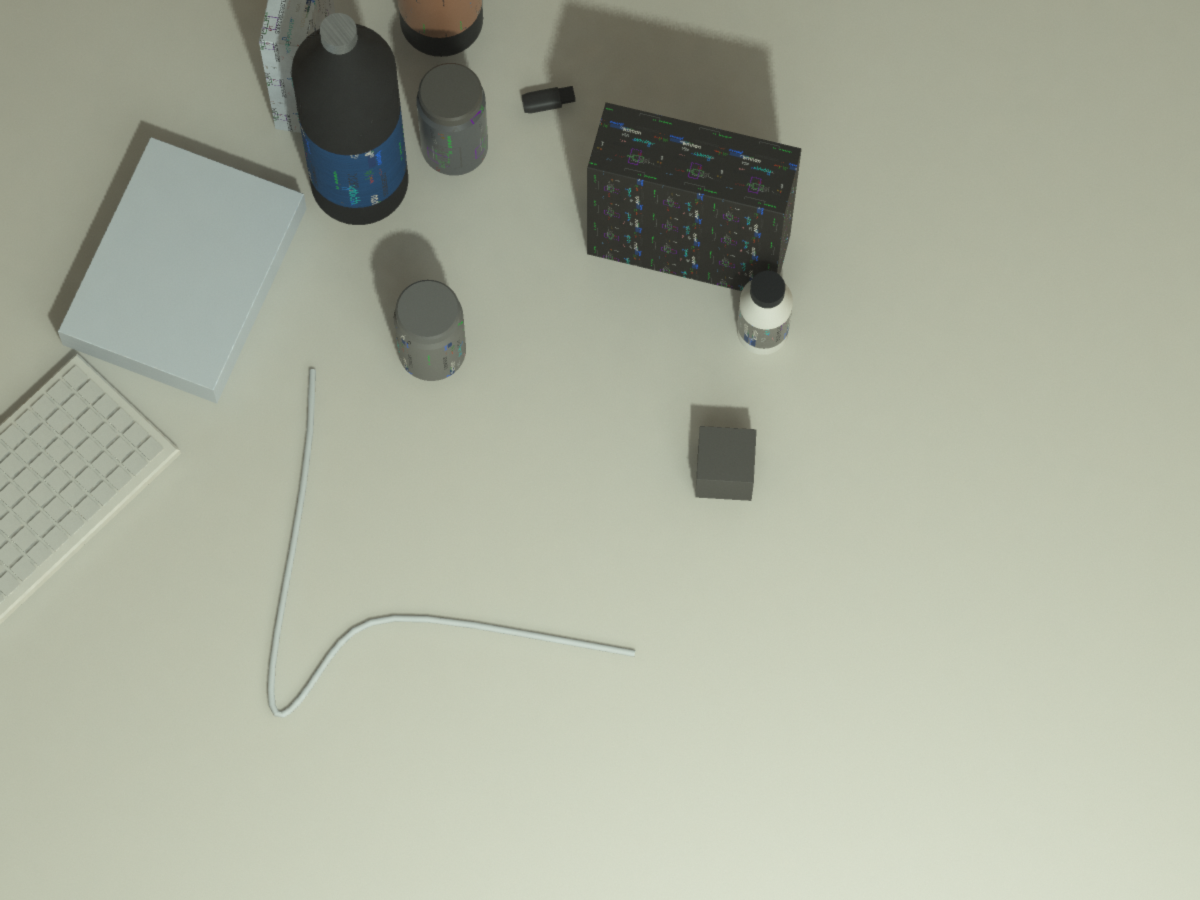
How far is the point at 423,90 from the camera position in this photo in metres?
3.327

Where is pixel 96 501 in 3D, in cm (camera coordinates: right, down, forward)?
(-43.6, 4.5, 331.5)

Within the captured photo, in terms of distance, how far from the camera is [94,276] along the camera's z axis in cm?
336.1

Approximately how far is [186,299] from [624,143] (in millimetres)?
422

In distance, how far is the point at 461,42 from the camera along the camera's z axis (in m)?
3.454

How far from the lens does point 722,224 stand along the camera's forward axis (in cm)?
326.4

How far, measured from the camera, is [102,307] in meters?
3.351

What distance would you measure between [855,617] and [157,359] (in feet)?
2.122

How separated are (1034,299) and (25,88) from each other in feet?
3.042

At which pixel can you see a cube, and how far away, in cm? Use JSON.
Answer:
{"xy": [725, 463], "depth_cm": 329.1}

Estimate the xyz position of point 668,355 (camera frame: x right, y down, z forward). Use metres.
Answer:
(0.060, -0.083, 3.376)

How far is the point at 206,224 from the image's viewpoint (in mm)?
3378

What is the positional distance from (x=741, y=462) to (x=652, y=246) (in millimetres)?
212

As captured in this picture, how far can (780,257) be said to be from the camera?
10.918 feet

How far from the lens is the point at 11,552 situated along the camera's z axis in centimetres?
329.6
